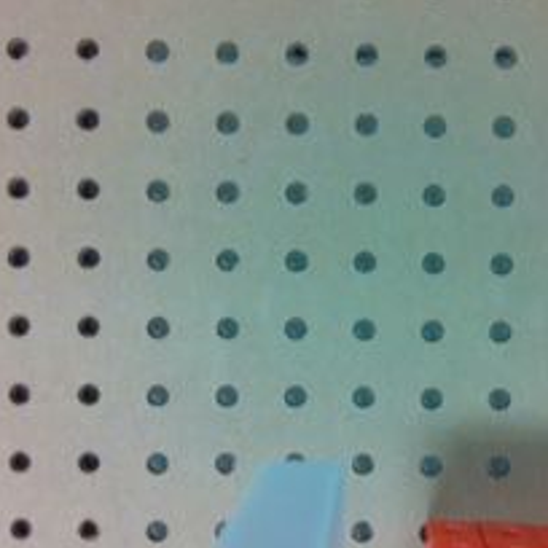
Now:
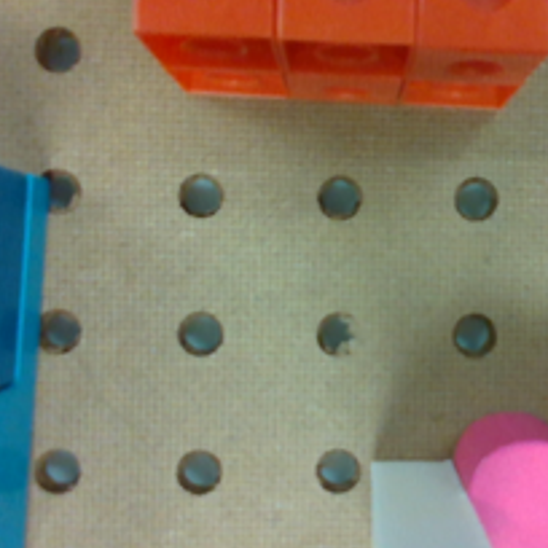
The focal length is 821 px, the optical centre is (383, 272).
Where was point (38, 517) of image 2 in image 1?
out of view
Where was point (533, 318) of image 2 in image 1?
out of view
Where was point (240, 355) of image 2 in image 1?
out of view
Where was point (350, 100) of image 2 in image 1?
out of view
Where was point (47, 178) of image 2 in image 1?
out of view
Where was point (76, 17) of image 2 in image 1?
out of view
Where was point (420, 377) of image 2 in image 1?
out of view
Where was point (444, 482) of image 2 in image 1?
out of view
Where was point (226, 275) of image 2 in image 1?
out of view
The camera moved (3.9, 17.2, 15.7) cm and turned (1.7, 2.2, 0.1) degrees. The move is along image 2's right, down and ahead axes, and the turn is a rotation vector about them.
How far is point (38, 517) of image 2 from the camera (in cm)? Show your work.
Same point in image 1: out of view, so can't triangulate
Depth by eye ≈ 15.1 cm
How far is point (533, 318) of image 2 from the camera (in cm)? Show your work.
Same point in image 1: out of view, so can't triangulate
Depth by eye ≈ 15.4 cm
